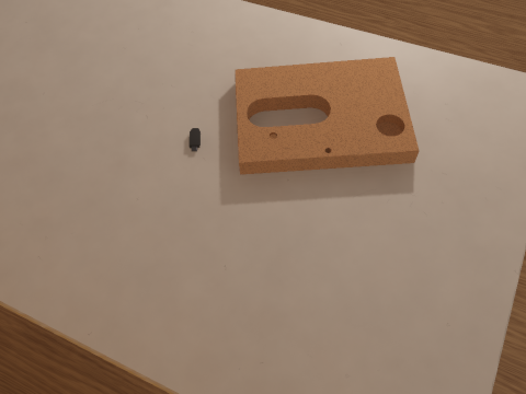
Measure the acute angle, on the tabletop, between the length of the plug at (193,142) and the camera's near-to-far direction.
About 1 deg.
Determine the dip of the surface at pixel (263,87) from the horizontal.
About 0 deg.
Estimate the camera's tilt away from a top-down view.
About 30 deg.
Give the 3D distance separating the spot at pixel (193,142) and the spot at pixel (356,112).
About 20.6 cm.
